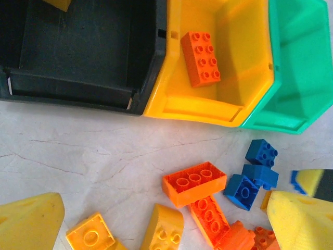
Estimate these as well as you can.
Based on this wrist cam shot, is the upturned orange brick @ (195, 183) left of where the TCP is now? no
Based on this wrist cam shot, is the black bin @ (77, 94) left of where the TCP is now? yes
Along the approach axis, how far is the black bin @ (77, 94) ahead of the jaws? Close to 9.4 cm.
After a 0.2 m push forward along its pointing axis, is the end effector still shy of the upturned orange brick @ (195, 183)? no
